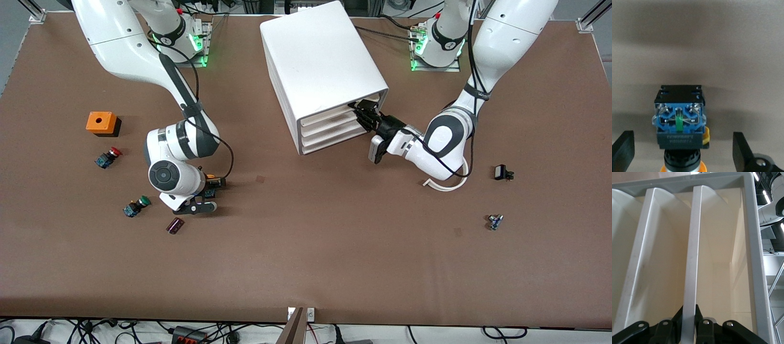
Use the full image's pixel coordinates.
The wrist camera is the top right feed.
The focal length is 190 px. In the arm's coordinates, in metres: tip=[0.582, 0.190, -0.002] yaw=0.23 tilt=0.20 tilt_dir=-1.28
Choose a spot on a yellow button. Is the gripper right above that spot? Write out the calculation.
Yellow button: at (681, 131)
Going straight down, the gripper lands at: (685, 138)
Error right in the picture ≈ 0.000 m
Error up in the picture ≈ 0.025 m
Picture right, in the arm's axes = (cos(yaw), sin(yaw)) = (cos(0.23), sin(0.23)) = (0.974, 0.228)
Picture up, in the arm's axes = (-sin(yaw), cos(yaw)) = (-0.228, 0.974)
Move = error right × picture right + error up × picture up = 0.000 × (0.974, 0.228) + 0.025 × (-0.228, 0.974) = (-0.006, 0.024) m
Goal = tip + move = (0.582, 0.190) + (-0.006, 0.024) = (0.576, 0.214) m
Distance to move = √((-0.006)² + 0.024²) = 0.025 m
Lined up (within 0.02 m)? 0.025 ≥ 0.02, so no
